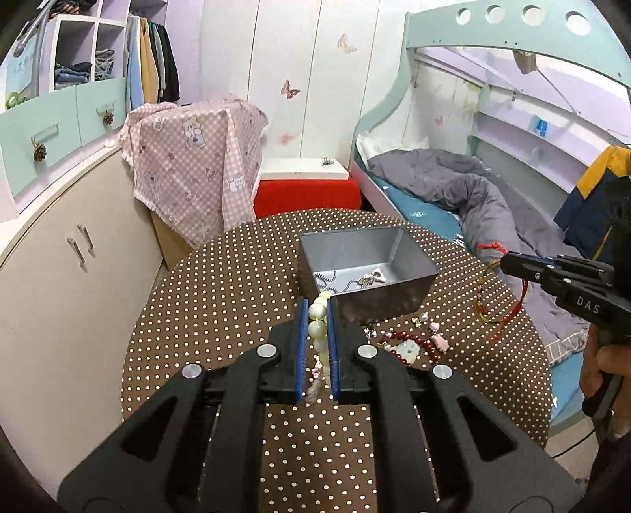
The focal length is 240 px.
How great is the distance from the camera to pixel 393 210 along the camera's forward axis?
117.6 cm

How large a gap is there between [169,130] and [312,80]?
3.326 ft

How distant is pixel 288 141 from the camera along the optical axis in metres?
1.564

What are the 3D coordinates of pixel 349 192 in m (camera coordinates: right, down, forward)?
(0.203, -0.324, 1.503)

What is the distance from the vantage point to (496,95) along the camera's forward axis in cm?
134.0

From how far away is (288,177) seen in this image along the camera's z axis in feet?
4.650

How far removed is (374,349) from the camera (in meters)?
0.077

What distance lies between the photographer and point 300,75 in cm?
128.9

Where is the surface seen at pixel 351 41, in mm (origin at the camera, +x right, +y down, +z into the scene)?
(227, -1333, 1176)

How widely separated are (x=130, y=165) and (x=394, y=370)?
106.6cm

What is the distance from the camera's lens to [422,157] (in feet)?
4.605

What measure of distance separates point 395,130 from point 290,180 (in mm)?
908

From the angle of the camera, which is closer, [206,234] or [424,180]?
[206,234]

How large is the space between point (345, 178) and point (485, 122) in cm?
141.6

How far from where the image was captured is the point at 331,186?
1452mm

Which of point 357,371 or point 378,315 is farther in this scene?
point 378,315

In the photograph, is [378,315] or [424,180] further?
[424,180]

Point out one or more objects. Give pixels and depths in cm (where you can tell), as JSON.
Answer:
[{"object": "red cord bracelet", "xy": [501, 300]}, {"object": "pink charm", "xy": [378, 275], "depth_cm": 32.0}, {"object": "dark red bead bracelet", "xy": [417, 339]}, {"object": "desk", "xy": [221, 300], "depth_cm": 26.6}]
